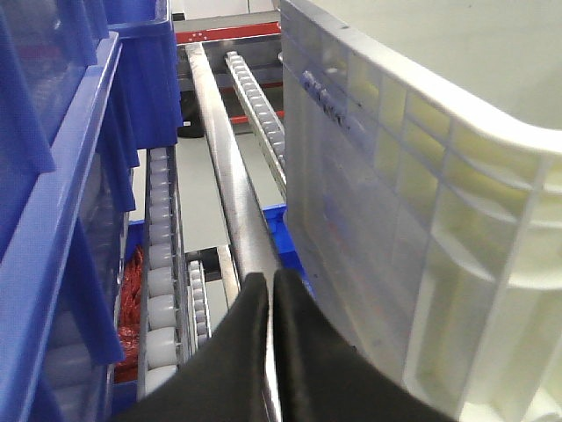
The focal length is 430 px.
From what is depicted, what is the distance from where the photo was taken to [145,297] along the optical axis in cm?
38.9

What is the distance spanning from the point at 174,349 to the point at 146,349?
0.024 meters

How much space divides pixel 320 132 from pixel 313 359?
24.4 centimetres

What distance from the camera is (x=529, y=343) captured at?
0.531 ft

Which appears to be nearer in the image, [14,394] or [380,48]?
[14,394]

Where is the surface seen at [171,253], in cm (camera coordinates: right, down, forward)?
(-9.8, 6.1, 43.6)

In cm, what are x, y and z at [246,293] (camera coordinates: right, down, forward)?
(-0.5, 2.3, 10.1)

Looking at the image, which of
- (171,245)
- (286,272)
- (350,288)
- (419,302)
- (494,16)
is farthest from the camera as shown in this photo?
(171,245)

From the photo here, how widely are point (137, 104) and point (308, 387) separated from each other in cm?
54.3

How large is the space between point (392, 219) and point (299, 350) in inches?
5.91

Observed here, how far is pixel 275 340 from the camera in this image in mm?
105

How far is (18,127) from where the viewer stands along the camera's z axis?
0.206 m

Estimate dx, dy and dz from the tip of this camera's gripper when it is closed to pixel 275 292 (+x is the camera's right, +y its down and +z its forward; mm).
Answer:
(1, -6, -17)

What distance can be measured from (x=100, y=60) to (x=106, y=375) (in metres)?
0.263

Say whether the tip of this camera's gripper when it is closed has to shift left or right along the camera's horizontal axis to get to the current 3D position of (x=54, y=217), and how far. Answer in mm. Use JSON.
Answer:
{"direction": "left", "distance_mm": 94}

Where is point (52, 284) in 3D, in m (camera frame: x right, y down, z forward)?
(-0.084, 0.036, 0.170)

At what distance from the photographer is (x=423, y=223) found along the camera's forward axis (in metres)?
0.185

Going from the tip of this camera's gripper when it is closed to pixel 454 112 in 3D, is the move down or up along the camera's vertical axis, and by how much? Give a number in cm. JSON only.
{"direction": "up", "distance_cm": 5.6}

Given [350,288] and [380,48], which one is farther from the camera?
[350,288]

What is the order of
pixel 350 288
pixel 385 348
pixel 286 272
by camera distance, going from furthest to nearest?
pixel 350 288, pixel 385 348, pixel 286 272

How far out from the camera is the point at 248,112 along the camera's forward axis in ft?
2.615

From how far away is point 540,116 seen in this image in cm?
44.2

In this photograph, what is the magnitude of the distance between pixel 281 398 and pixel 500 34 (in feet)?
1.291

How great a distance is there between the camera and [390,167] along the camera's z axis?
0.209 metres

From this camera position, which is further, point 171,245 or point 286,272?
point 171,245

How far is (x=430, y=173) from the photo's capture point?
0.567 ft

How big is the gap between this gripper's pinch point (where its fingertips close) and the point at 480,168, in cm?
7.9
